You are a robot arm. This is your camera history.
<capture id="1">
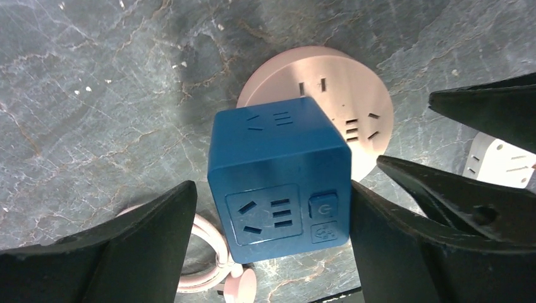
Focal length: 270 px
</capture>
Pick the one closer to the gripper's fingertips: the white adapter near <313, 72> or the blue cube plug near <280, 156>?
The blue cube plug
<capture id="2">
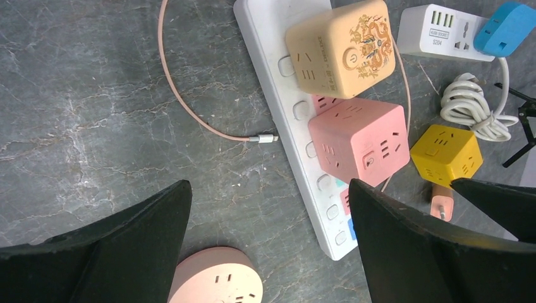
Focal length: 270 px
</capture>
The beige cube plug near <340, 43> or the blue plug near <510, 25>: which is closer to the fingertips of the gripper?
The beige cube plug
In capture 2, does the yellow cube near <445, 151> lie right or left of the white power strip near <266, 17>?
Right
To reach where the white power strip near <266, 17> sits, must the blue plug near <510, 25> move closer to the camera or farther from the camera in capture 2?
Closer
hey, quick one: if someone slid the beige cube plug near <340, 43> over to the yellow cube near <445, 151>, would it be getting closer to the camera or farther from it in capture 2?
Farther
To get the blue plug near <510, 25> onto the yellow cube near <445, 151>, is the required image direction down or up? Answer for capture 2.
Down
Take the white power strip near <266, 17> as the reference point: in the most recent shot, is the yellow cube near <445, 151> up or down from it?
Down
